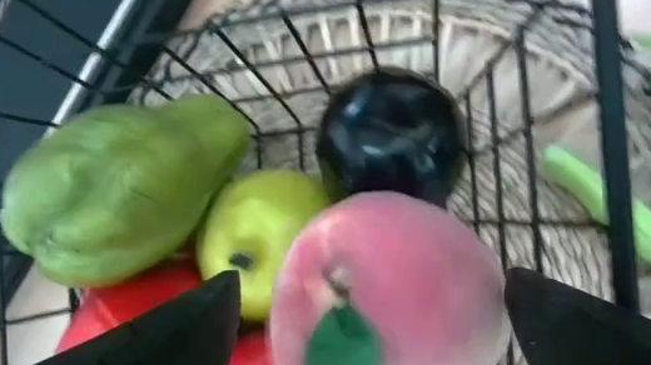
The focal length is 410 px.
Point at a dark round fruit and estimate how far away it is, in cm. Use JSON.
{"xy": [388, 131], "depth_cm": 15.1}
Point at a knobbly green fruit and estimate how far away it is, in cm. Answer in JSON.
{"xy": [119, 176], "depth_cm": 13.8}
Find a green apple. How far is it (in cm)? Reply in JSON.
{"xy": [249, 239], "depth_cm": 16.0}
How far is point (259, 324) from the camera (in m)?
0.17
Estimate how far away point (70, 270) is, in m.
0.14
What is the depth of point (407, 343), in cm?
10.1
